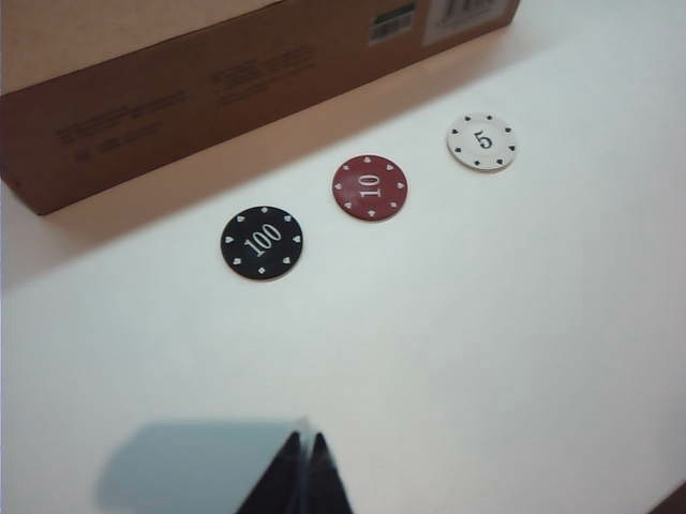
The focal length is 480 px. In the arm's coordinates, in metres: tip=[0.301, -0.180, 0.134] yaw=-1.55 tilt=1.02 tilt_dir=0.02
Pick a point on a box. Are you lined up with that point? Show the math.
Box: pixel (215, 87)
Spot straight below the gripper: (324, 492)
Offset right in the image ~ -0.057 m
Offset up in the image ~ 0.165 m
Image right, in the arm's axes = (cos(yaw), sin(yaw)) = (cos(-1.55), sin(-1.55)) = (0.021, -1.000)
Image up, in the arm's axes = (-sin(yaw), cos(yaw)) = (1.000, 0.021)
Move = offset right * image right + offset up * image up = -0.057 * (0.021, -1.000) + 0.165 * (1.000, 0.021) = (0.164, 0.060) m
Target = tip + move = (0.301, -0.180) + (0.164, 0.060) = (0.465, -0.120) m
Length of the move = sqrt(0.164**2 + 0.060**2) = 0.175 m
Lined up (within 0.02 m)? 0.175 >= 0.02, so no
